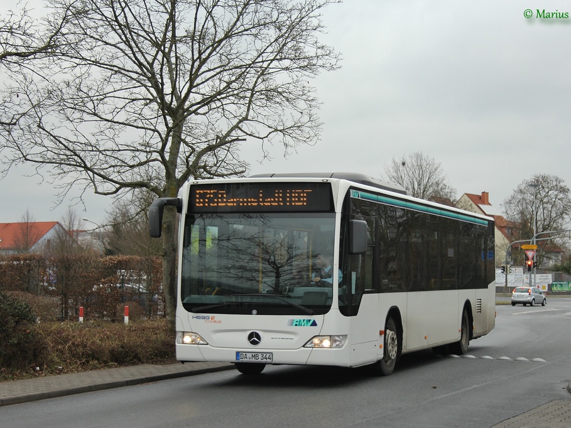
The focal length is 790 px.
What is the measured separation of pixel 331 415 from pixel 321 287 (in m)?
2.38

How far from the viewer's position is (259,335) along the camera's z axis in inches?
440

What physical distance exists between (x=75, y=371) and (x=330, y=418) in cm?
577

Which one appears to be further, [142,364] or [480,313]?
[480,313]

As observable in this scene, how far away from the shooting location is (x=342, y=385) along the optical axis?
11957 millimetres

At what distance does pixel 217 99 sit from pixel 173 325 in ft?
15.4

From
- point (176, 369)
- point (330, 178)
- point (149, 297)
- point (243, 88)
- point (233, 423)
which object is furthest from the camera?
point (149, 297)

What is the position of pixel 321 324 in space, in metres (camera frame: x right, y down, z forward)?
(0.50, 1.54, 11.04)

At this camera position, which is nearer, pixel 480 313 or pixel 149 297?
pixel 480 313

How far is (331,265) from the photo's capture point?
11.2 meters

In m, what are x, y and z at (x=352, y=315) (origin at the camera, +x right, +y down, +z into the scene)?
(0.95, 1.45, 11.31)

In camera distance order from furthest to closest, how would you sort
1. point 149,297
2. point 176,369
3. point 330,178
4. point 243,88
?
point 149,297 → point 243,88 → point 176,369 → point 330,178

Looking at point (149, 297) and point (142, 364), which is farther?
point (149, 297)

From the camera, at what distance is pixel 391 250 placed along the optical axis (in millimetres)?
13194

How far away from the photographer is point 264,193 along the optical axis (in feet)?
38.3

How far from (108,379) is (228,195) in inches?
134

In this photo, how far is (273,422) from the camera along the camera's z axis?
8636 millimetres

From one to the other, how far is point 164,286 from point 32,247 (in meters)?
57.7

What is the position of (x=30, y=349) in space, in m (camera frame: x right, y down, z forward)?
(-4.00, 2.13, 12.49)

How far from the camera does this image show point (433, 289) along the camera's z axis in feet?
49.7

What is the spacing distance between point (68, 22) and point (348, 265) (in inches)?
244

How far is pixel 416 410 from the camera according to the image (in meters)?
9.64

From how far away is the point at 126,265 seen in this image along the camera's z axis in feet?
72.9
